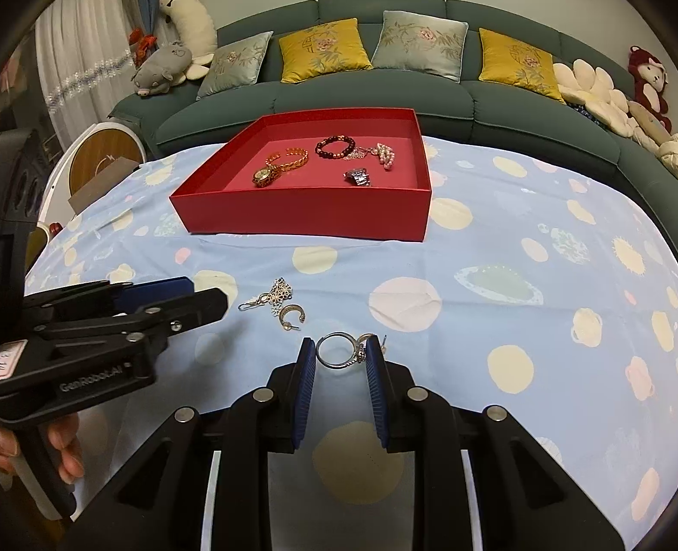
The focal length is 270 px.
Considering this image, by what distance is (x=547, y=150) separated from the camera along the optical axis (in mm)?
622

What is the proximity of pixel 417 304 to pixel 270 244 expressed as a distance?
0.430 ft

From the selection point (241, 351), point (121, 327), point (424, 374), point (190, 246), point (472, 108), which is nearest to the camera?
point (121, 327)

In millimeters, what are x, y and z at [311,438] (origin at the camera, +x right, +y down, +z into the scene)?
(-14, 87, 122)

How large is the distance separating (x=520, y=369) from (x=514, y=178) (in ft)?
0.82

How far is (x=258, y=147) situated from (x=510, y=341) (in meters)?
0.41

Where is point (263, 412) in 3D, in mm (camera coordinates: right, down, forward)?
(-23, 42, 71)

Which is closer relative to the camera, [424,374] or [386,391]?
[386,391]

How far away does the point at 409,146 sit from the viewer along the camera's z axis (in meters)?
0.33

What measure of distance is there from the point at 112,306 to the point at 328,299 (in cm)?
14.5

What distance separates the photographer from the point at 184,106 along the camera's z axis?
1051 mm

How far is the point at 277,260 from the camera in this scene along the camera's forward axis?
20.9 centimetres

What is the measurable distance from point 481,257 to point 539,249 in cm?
6.8

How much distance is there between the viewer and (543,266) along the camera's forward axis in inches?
6.94

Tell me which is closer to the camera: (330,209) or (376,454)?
(376,454)

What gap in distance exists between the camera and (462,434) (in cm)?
6.3

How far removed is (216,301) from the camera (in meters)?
0.13

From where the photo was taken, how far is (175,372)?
0.15 m

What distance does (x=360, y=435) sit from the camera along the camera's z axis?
0.12 m

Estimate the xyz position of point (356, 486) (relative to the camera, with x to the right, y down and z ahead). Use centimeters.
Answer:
(0.9, 10.6, 10.2)

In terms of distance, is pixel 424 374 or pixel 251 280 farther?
pixel 251 280

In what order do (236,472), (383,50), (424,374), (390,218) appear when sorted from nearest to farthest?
(236,472) < (424,374) < (390,218) < (383,50)

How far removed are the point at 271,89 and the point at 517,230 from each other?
3.560ft
